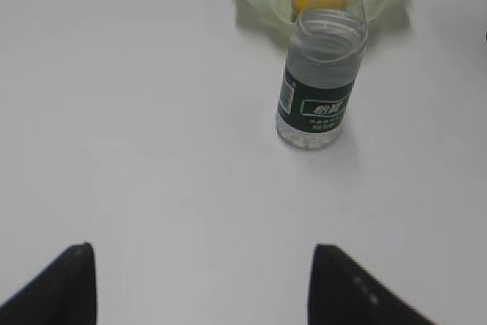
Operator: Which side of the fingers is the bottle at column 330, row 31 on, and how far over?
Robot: Right by 9.7 cm
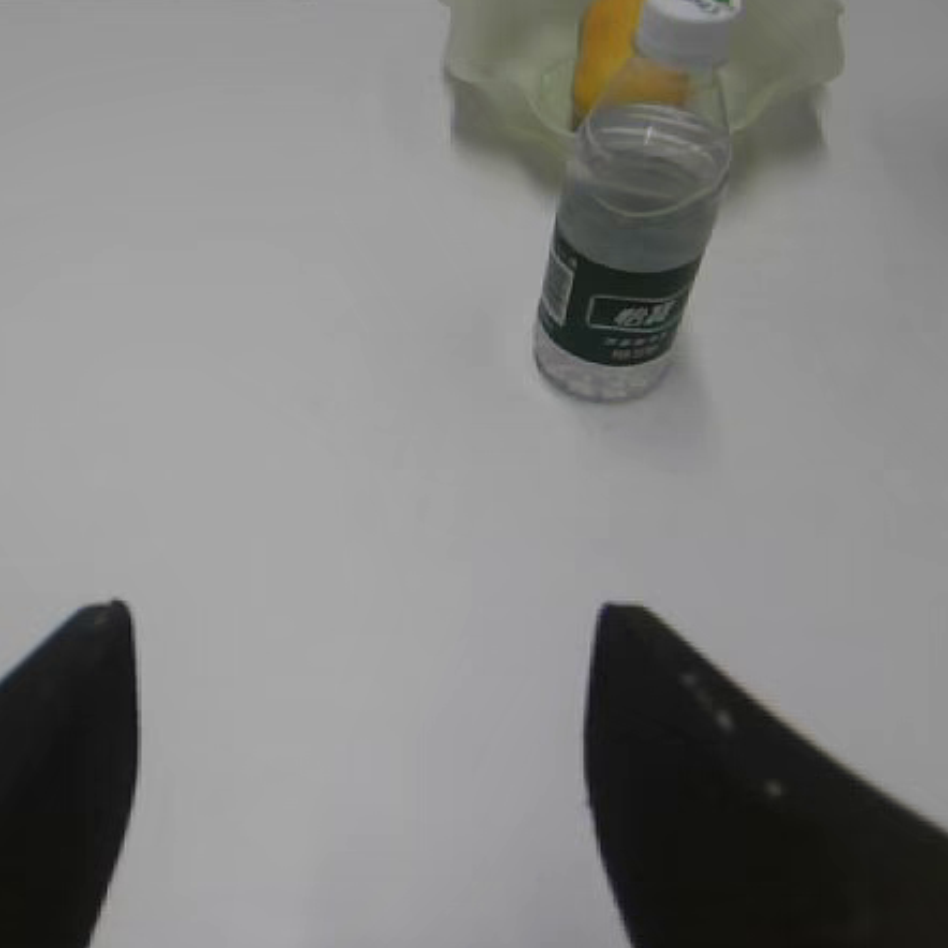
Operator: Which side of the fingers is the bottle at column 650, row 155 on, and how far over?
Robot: Right by 10.3 cm
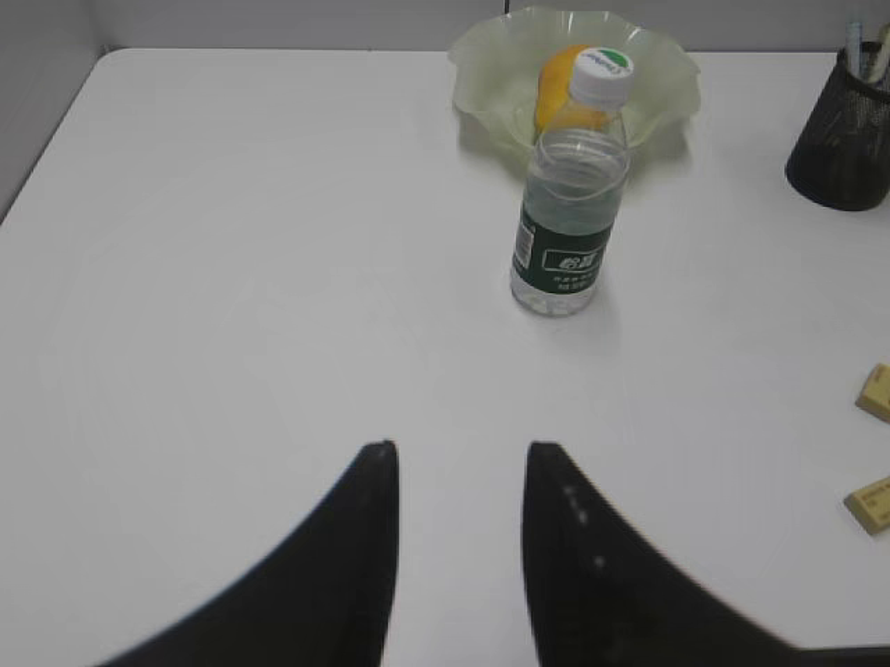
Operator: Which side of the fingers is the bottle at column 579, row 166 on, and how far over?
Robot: Right by 6.8 cm
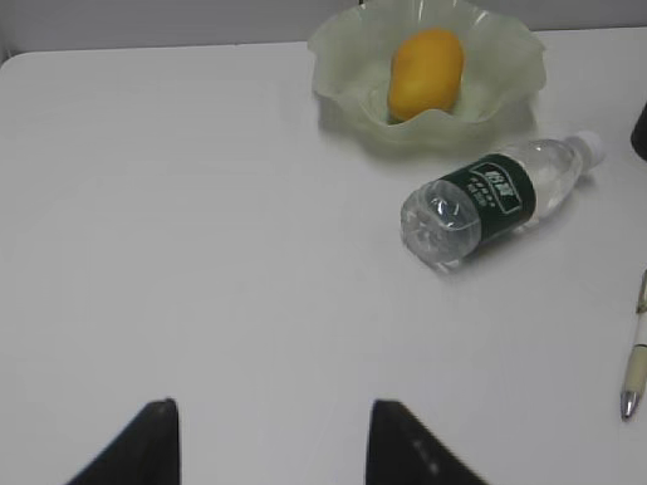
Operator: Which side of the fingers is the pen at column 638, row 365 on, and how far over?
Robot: Right by 22.7 cm
